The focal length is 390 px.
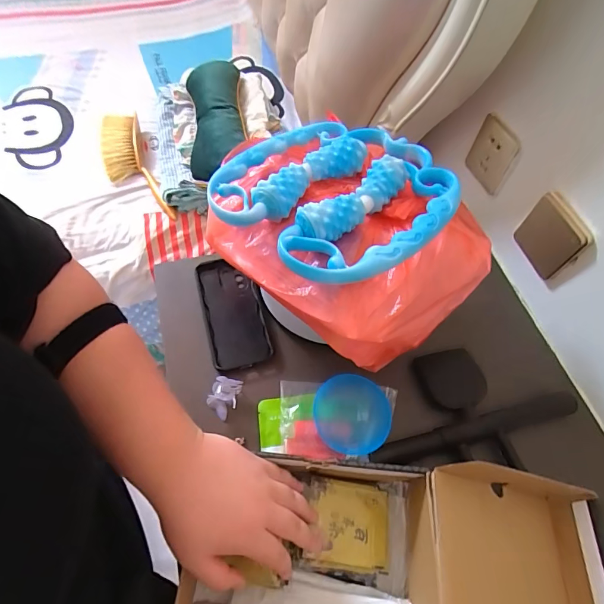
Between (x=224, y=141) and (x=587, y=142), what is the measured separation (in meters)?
0.659

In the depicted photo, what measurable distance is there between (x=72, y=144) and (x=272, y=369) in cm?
97.1

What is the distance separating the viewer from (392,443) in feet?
1.474

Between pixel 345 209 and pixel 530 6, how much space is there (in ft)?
1.024

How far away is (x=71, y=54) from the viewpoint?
1.184 metres

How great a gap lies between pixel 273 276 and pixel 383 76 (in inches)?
23.29

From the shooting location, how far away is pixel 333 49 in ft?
2.562

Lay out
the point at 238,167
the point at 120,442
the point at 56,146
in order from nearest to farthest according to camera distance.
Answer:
the point at 120,442 < the point at 238,167 < the point at 56,146

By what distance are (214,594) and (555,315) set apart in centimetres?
75.7

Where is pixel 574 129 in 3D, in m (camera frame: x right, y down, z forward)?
(0.332, -0.211, 0.470)

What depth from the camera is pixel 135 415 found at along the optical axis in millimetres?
289

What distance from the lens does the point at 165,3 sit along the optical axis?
4.093ft

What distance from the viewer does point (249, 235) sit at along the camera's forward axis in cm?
40.7

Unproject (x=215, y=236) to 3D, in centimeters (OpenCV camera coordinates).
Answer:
(-9.9, -7.4, 44.1)

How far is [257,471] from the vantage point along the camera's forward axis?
32.5 cm

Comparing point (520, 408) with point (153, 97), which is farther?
point (153, 97)

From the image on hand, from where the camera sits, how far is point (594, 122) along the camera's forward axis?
45.6 centimetres

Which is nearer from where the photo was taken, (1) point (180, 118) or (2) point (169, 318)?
(2) point (169, 318)

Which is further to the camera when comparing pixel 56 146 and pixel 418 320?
pixel 56 146

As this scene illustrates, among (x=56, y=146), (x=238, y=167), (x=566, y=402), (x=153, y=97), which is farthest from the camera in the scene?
(x=153, y=97)

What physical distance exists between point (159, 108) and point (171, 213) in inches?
14.30

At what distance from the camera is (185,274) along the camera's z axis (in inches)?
21.79

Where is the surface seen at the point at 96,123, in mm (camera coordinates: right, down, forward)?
(-549, -477, 1030)
